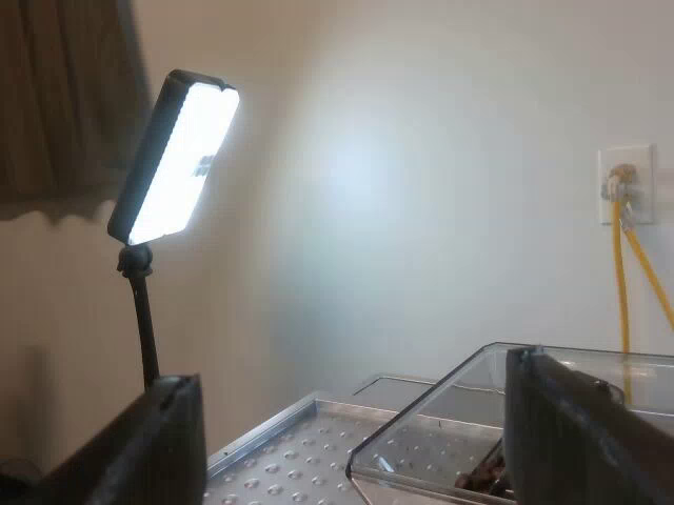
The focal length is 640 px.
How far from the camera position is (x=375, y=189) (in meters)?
1.280

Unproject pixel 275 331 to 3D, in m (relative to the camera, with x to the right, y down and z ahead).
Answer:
(-0.164, 0.155, 1.477)

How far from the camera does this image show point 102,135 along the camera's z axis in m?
1.701

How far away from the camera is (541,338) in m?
1.124

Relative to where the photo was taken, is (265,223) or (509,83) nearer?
(509,83)

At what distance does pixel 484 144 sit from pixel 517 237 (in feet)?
0.570

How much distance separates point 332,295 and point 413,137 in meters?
0.376

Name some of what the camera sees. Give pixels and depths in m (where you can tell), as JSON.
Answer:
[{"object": "lit light panel", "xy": [177, 158], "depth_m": 1.029}, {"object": "wall outlet", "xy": [622, 185], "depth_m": 0.989}, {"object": "dark curtain", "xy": [58, 100], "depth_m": 1.721}, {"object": "clear bean hopper", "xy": [463, 409]}]

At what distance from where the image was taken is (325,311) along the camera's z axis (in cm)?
138.2

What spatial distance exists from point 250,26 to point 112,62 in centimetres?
44.1

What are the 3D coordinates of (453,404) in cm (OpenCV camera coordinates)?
(5.6, 7.3, 33.6)

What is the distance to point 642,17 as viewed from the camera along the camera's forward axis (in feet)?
3.203

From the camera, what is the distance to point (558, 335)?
43.52 inches

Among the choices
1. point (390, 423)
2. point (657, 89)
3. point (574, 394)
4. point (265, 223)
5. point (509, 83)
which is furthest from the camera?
point (265, 223)

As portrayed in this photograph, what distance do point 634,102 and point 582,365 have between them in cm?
78.1

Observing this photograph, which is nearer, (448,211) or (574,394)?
(574,394)

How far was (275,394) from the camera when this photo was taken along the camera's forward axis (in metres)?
1.504

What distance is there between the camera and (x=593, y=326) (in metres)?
1.068
